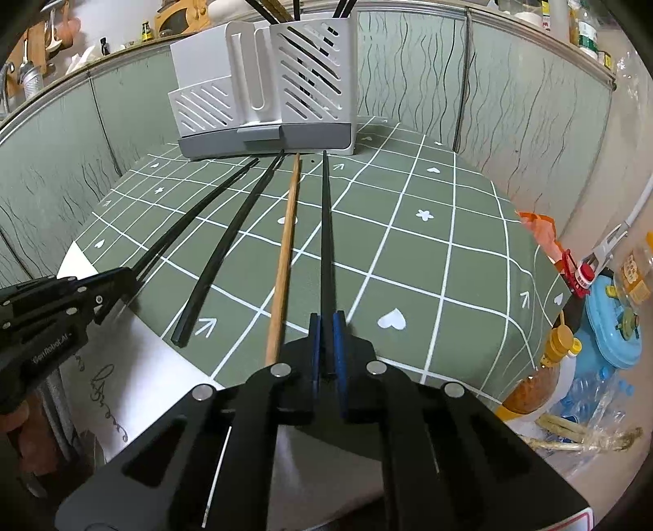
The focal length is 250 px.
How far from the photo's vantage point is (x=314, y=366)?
0.081 metres

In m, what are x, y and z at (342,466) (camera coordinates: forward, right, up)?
(0.083, 0.008, -0.090)

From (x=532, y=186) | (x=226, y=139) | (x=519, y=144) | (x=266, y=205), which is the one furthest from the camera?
(x=532, y=186)

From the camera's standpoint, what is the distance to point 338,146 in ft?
0.877

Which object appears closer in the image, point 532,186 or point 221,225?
point 221,225

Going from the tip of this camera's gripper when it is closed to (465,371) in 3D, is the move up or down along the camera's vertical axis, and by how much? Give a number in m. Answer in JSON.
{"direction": "down", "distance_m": 0.022}

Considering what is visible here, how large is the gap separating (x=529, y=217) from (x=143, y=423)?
0.766m

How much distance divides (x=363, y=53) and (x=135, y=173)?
1.973ft

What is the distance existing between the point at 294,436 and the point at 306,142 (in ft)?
0.910

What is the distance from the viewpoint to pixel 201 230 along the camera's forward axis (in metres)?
0.192

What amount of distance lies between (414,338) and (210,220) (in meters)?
0.182

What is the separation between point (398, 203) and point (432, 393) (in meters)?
0.168

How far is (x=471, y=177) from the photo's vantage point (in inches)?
9.56

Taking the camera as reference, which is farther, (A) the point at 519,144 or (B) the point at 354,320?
(A) the point at 519,144

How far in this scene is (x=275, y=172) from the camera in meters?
0.251

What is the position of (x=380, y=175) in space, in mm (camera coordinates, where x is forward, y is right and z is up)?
(240, 57, 86)

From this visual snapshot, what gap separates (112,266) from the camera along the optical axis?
0.557 feet

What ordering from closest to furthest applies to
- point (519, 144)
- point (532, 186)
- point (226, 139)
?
point (226, 139) < point (519, 144) < point (532, 186)

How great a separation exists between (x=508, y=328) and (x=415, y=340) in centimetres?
6.6

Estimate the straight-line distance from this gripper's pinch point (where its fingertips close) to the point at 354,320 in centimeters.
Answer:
1.7

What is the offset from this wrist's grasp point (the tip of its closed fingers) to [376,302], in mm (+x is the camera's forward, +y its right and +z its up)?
(12, 29, 13)

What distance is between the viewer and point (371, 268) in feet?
0.520

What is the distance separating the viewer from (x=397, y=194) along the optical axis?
0.215 m

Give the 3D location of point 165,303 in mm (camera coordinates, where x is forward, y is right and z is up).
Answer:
(145, -108, -29)

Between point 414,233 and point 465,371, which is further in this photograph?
point 414,233

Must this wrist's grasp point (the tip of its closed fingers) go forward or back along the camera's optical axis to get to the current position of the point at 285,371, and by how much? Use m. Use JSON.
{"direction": "back", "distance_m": 0.054}

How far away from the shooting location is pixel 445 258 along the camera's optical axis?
0.161 metres
